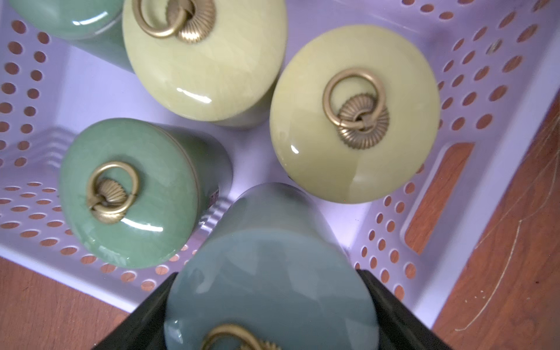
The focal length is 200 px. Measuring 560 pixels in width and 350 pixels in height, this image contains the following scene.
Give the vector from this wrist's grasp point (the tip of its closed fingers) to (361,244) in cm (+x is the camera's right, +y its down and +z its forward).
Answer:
(8.1, 1.0, 8.2)

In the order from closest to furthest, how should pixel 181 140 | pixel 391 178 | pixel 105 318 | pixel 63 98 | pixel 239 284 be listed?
pixel 239 284 < pixel 391 178 < pixel 181 140 < pixel 63 98 < pixel 105 318

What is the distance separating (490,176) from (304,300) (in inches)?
4.34

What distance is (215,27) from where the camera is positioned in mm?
87

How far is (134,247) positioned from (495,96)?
0.21 meters

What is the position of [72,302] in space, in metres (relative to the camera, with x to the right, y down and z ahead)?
(-0.217, 0.133, 0.214)

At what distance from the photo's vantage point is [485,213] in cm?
9.8

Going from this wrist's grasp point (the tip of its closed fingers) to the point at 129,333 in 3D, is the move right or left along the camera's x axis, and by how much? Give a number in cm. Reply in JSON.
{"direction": "left", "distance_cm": 4.5}

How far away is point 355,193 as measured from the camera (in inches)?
3.87

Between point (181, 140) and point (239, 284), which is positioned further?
point (181, 140)

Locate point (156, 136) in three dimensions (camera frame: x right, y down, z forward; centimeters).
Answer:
(-6.1, -1.8, 10.5)

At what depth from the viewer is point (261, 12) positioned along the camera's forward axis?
0.09 m

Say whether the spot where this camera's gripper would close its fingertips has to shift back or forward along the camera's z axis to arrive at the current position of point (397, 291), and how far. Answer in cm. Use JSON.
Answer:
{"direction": "forward", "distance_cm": 3.0}

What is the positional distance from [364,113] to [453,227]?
79 mm

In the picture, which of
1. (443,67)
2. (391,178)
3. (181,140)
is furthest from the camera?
(443,67)

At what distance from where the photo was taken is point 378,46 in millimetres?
88

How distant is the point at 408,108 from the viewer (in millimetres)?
88

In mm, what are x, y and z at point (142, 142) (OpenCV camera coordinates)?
(-68, -15, 103)

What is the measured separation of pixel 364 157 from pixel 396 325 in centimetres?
6.0

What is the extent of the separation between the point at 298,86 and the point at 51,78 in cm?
22.9

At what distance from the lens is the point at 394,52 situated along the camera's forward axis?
0.09 meters

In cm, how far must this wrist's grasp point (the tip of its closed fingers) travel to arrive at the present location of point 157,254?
6.5

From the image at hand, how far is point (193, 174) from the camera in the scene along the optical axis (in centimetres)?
10.8

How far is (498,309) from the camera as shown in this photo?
0.611 ft

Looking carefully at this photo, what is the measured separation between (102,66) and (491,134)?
286 mm

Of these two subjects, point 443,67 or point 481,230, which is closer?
point 481,230

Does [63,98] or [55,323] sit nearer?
[63,98]
